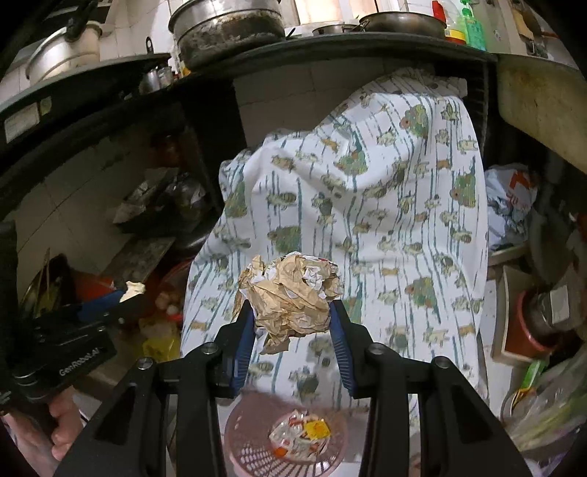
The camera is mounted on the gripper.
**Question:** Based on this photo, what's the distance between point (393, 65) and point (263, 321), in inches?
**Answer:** 31.9 inches.

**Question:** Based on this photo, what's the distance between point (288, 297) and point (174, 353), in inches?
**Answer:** 23.1 inches.

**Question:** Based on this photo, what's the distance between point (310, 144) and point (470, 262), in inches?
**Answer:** 16.6 inches.

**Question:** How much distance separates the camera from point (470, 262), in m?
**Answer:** 0.386 meters.

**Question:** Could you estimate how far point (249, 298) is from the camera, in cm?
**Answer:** 12.3 centimeters.

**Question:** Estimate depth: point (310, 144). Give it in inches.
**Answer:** 14.3 inches.

